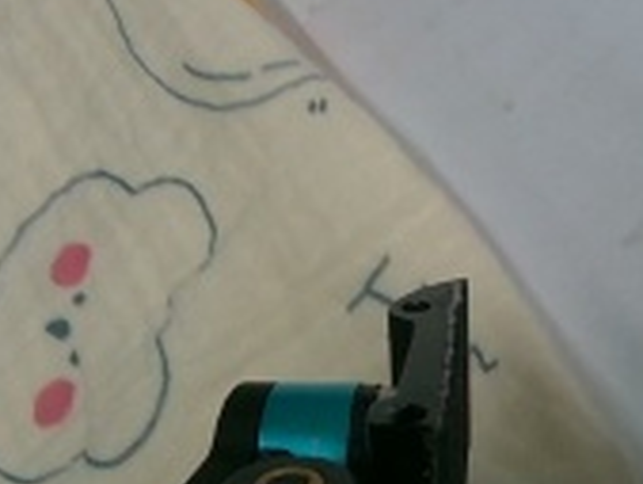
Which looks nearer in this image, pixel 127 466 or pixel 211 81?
pixel 127 466

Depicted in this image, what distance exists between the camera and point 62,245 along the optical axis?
166 mm

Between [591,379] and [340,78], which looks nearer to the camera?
[591,379]

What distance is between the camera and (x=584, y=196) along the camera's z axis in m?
0.131

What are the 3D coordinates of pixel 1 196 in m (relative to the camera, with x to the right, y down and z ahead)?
(-0.061, -0.008, 0.179)

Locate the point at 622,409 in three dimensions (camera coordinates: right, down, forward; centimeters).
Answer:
(4.3, 2.4, 11.3)

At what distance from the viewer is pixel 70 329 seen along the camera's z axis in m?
0.155

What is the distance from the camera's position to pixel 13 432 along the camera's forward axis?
0.149m

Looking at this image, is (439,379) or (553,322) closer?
(439,379)

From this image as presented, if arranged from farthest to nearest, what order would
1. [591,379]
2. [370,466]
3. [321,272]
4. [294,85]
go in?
1. [294,85]
2. [321,272]
3. [591,379]
4. [370,466]

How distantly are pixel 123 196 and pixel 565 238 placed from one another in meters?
0.084

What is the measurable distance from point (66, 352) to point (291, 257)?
0.043 m

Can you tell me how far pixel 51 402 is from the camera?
149 millimetres

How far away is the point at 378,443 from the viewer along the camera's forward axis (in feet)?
0.228

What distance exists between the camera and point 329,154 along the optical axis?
149 mm

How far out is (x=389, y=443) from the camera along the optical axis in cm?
6.9

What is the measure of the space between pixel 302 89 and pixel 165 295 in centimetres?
4.5

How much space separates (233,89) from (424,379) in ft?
0.338

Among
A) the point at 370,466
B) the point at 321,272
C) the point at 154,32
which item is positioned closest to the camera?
the point at 370,466

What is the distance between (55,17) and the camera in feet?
0.654

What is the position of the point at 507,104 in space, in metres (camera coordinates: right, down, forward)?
(0.033, -0.024, 0.144)

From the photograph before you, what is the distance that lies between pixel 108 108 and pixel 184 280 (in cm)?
4.7
